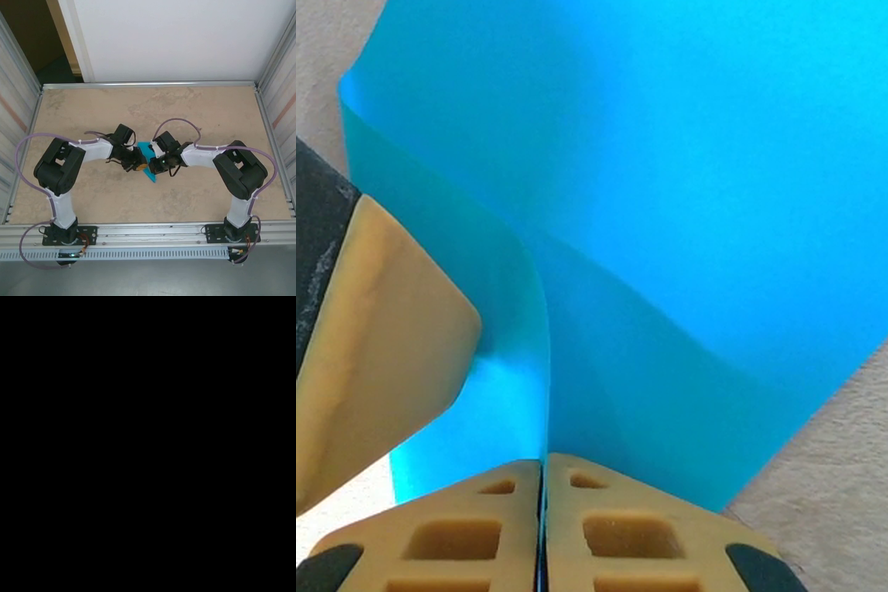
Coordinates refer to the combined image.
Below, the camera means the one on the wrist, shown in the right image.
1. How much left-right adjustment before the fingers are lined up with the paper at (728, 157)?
2.6 cm right, roughly.
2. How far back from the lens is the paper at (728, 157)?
Close to 7.8 cm.
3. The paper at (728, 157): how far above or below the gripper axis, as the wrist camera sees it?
5.3 cm up in the tool frame.
